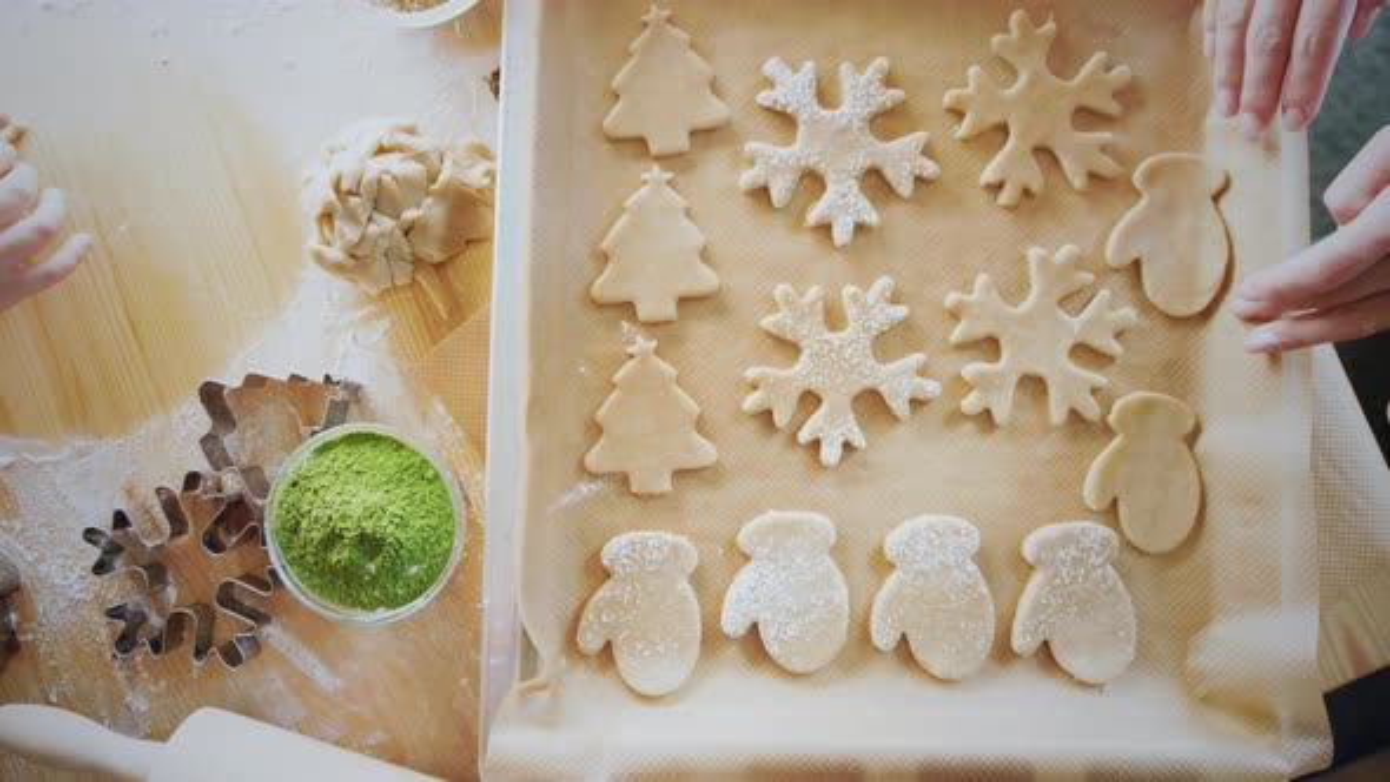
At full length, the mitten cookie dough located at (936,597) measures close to 0.076 m.
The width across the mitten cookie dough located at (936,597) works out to 0.052 m.
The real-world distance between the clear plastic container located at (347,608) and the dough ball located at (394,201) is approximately 0.186 m.
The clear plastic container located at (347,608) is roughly 0.090 m across.
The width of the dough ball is 0.087 m.
